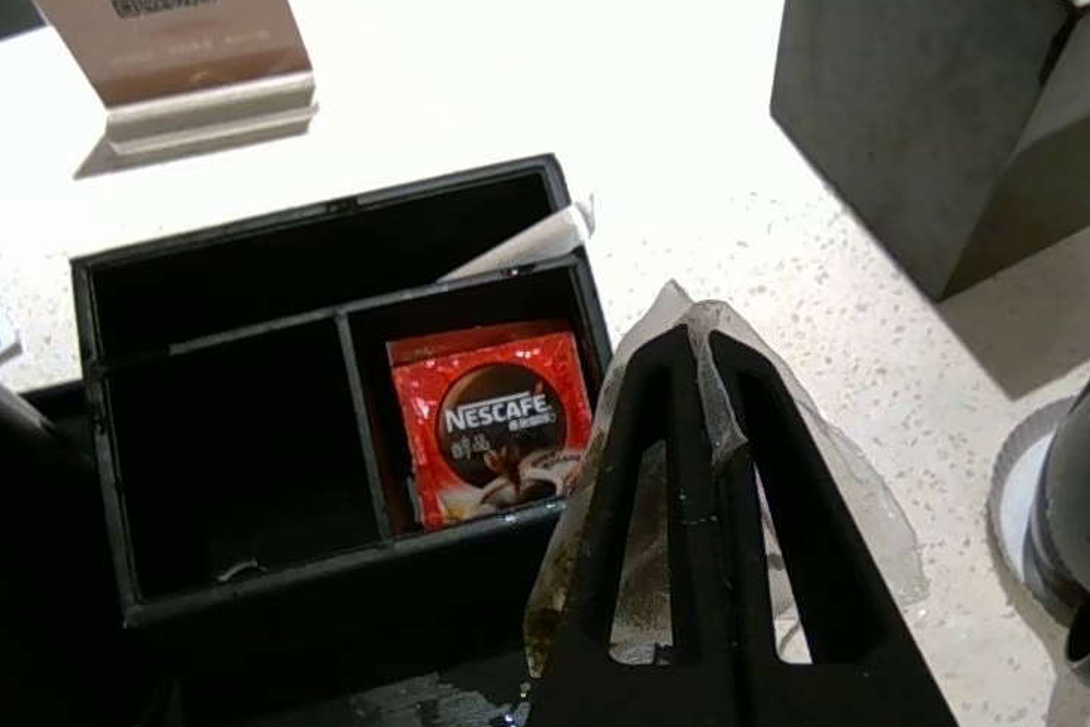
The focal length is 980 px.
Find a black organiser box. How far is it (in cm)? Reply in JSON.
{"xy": [288, 571], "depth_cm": 29.4}
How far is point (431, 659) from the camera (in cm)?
34.3
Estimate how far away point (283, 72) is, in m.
0.47
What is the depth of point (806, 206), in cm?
43.9
